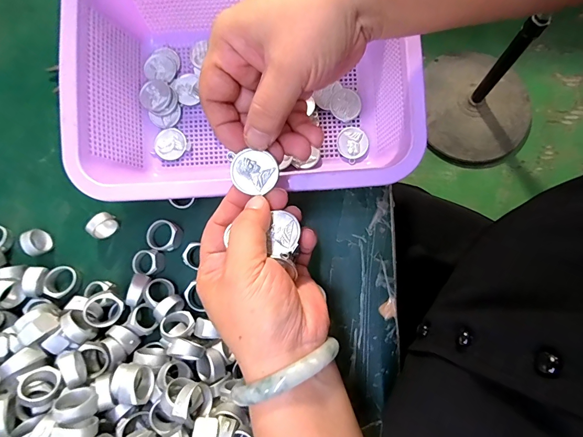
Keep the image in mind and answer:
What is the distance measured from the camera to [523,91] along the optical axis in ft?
3.419

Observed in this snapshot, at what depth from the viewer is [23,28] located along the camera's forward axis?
38.6cm

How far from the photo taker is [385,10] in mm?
194

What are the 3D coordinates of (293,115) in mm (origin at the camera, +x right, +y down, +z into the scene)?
(2, -69, 239)

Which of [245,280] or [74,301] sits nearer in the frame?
[245,280]

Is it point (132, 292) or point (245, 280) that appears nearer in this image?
point (245, 280)

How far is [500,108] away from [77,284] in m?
1.143

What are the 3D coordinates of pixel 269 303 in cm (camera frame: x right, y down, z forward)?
(-1.1, 4.5, 19.2)

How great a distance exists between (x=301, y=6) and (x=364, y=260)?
20.8cm

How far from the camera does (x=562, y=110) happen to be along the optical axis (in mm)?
1054

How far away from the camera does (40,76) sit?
0.377 metres

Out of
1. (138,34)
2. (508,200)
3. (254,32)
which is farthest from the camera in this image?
(508,200)

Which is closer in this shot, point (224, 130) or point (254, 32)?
point (254, 32)

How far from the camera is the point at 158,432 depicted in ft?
0.868

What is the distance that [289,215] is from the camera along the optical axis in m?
0.229

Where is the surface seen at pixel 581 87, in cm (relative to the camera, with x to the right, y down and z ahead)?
(94.1, -42.5, 106.4)

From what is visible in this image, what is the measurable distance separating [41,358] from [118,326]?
52mm

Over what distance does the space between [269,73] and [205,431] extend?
223mm

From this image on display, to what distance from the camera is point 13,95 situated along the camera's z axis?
0.373 meters

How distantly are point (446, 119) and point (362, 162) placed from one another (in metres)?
0.843

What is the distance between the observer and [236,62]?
202mm

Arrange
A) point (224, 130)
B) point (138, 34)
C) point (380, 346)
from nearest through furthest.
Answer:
point (224, 130) < point (380, 346) < point (138, 34)

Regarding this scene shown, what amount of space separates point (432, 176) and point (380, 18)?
0.926 meters
